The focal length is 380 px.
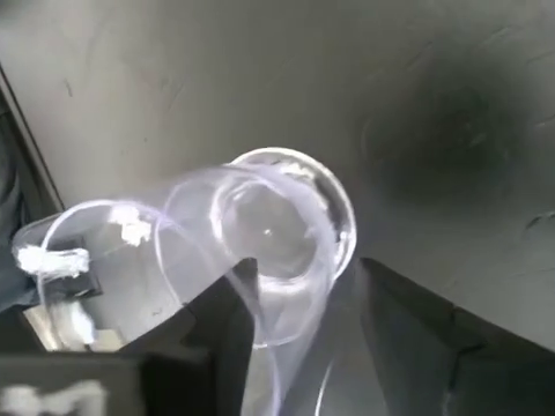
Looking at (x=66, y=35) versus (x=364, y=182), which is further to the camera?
(x=66, y=35)

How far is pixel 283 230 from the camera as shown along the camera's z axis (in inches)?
6.48

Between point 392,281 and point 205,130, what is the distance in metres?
0.112

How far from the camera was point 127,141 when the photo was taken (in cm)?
19.0

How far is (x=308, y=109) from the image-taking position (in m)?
0.144

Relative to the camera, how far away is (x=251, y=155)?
16.1 cm

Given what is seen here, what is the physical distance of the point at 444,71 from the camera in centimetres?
12.1

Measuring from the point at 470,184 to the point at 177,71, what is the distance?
0.415 feet

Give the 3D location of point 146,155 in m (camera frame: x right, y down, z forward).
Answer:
(-0.066, -0.027, 0.187)

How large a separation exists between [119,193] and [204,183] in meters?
0.060

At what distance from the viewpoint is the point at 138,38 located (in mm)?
167

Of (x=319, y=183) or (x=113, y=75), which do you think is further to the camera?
(x=113, y=75)

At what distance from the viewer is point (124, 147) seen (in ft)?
0.631

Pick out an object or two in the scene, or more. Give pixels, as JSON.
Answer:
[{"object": "clear cup", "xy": [267, 236]}]

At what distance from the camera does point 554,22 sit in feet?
0.347

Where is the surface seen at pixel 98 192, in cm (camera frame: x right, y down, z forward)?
(-10.3, -0.9, 21.1)

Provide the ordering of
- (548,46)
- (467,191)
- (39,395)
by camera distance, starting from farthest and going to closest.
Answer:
(467,191), (548,46), (39,395)

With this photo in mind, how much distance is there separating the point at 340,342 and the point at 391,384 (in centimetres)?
9.2
